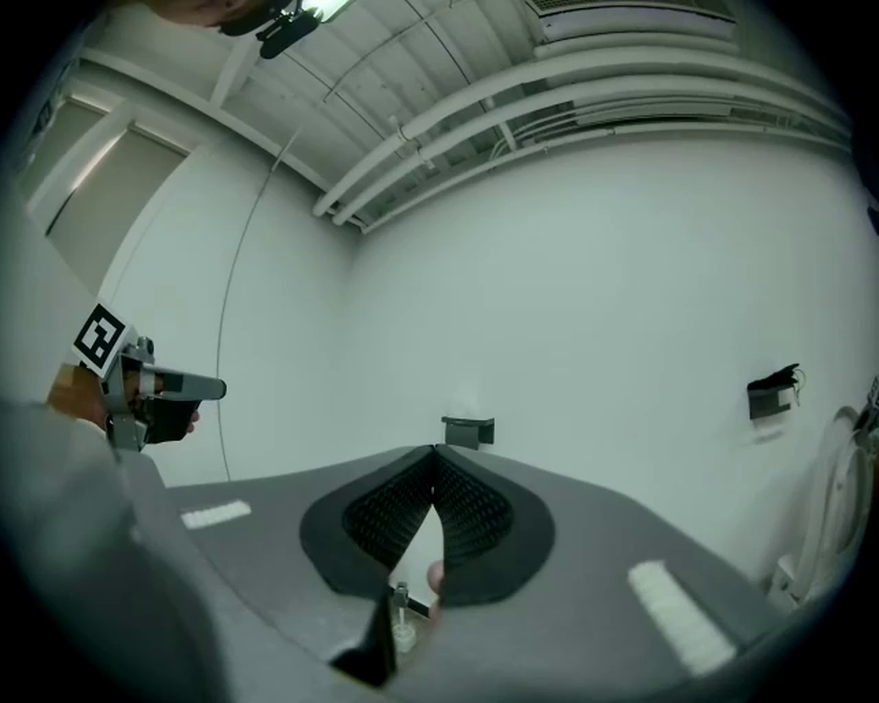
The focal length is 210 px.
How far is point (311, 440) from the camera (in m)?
1.575
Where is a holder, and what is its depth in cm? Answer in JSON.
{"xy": [467, 430], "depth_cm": 89.0}
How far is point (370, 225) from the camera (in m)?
2.085
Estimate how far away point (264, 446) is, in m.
1.264
